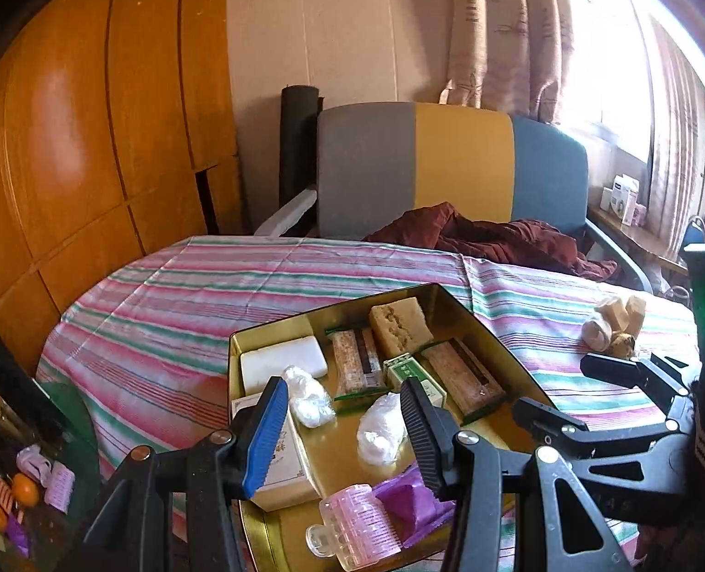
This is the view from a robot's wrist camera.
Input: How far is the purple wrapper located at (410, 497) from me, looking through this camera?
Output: 0.153 meters
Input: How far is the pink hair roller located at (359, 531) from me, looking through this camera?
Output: 0.138 meters
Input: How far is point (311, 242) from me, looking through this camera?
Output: 0.610 meters
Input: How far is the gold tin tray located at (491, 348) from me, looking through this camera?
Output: 0.278 meters
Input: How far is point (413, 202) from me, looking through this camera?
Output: 0.991 meters
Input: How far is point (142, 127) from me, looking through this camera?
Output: 0.643 meters
